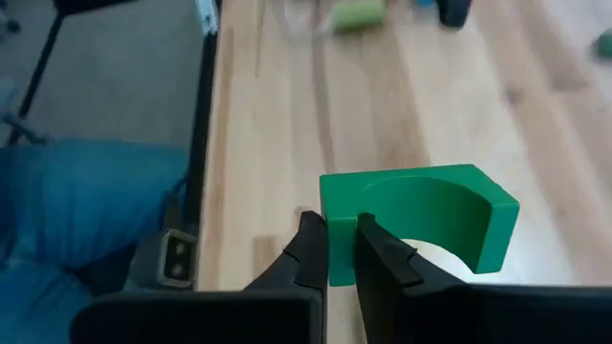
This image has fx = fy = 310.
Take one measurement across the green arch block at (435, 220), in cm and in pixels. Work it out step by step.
Actual span ≈ 6.0 cm
Endpoints: (329, 230), (518, 213)
Apparent span = √((518 - 329)² + (230 - 213)²) = 190 px
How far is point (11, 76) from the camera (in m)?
1.734
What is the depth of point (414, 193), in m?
0.115
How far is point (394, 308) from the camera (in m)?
0.062
